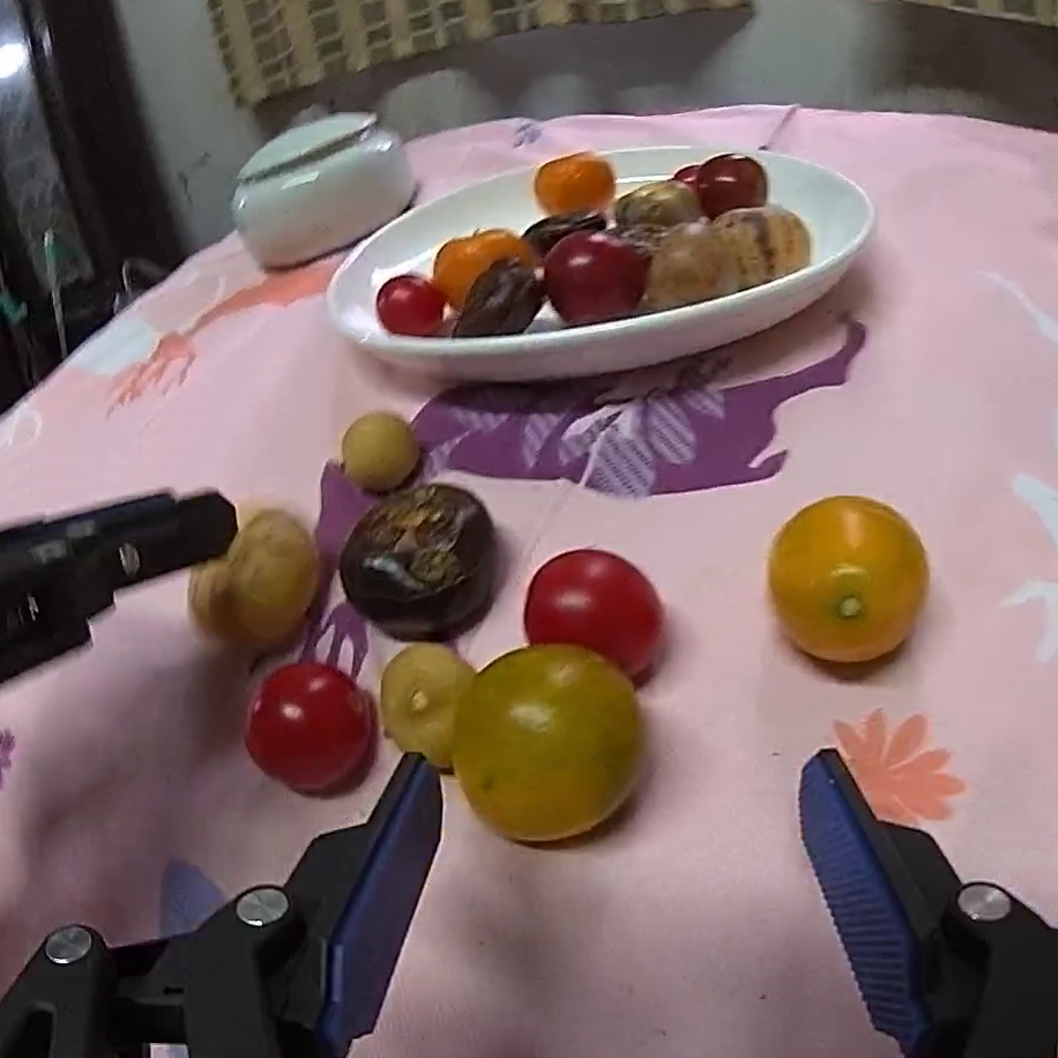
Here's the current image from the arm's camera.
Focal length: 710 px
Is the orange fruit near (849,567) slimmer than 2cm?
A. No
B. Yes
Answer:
A. No
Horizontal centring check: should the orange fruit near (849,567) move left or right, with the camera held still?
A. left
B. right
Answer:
A. left
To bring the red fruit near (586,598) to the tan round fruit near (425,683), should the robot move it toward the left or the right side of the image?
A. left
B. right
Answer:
A. left
